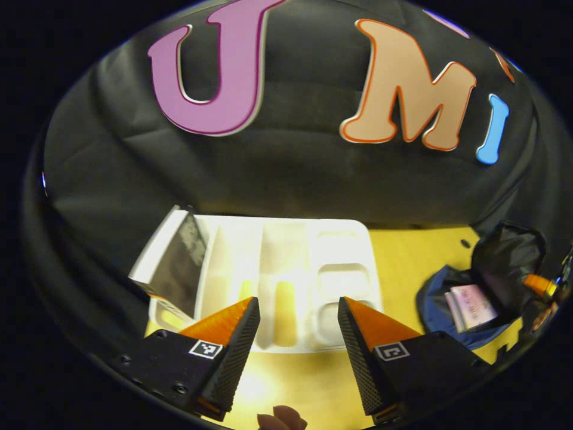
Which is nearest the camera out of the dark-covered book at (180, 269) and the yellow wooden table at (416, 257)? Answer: The dark-covered book
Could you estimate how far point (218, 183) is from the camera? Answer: 38.4 centimetres
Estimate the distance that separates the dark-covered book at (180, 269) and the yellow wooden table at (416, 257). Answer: 64.0 centimetres
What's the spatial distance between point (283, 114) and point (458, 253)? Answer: 77.8 centimetres
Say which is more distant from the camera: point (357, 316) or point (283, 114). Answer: Point (283, 114)
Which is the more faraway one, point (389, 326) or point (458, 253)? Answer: Point (458, 253)
